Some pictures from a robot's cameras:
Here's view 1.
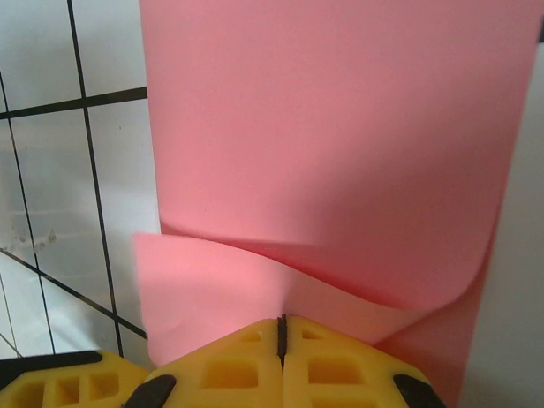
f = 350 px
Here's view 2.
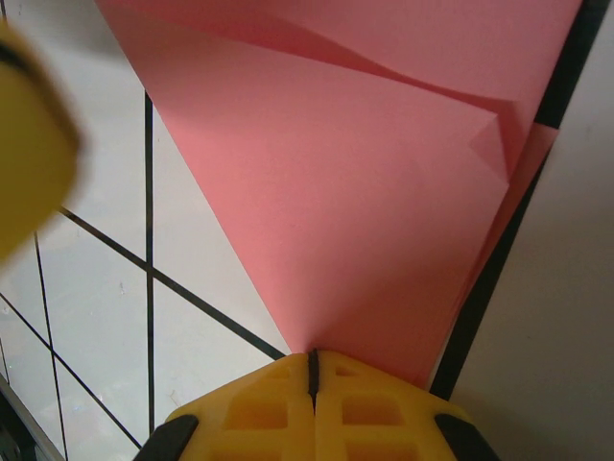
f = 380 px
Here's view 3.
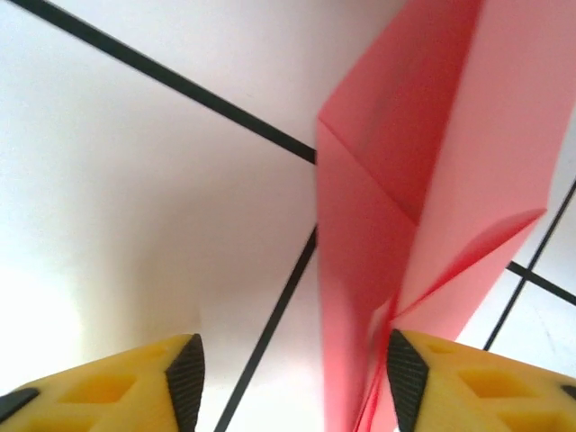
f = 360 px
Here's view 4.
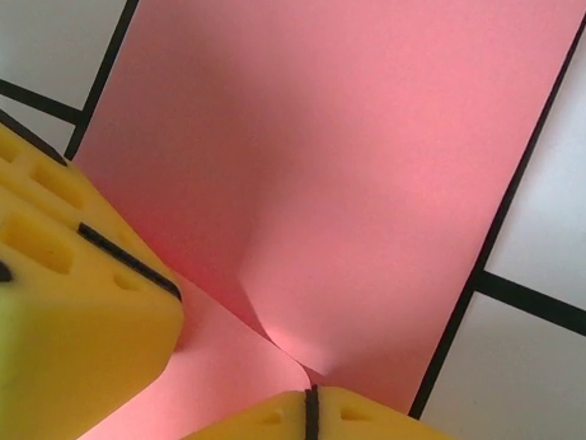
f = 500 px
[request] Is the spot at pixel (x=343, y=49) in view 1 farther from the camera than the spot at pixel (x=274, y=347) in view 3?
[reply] No
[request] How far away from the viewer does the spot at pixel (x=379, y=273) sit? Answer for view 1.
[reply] 78 millimeters
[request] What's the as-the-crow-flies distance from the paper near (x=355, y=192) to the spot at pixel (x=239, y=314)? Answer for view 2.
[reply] 55 millimeters
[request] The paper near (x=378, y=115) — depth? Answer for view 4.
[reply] 100 millimeters
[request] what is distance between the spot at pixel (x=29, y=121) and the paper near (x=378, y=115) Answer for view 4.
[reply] 95 millimeters
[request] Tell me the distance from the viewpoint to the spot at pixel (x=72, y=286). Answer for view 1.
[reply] 196 millimeters
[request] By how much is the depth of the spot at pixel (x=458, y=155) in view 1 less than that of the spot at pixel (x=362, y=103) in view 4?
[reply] 38 millimeters
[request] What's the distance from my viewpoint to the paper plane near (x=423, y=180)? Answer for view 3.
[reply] 120 millimeters
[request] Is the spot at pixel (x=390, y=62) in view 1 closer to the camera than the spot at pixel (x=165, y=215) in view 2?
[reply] Yes
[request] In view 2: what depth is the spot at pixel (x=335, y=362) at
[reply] 83 millimeters
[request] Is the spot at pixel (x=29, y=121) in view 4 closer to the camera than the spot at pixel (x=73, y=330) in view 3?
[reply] No
